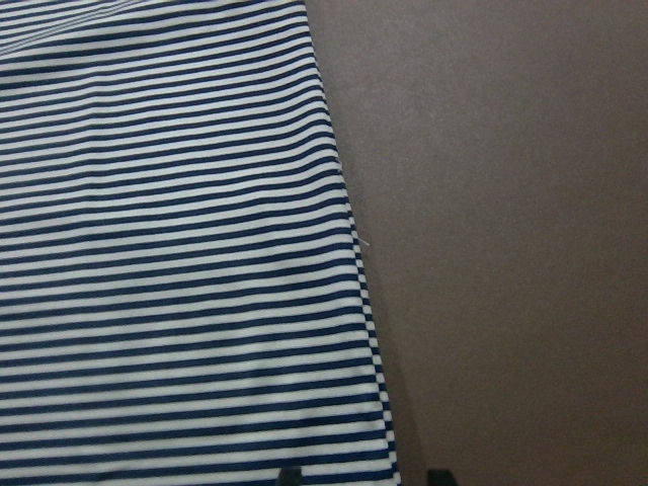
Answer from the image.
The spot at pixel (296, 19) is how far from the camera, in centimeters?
23.1 cm
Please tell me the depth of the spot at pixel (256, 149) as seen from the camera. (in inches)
8.4 in
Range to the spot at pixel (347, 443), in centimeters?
16.6 cm
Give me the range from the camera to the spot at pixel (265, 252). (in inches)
7.7 in
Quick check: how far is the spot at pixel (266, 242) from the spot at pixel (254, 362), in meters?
0.049 m
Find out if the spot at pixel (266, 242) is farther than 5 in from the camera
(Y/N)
Y
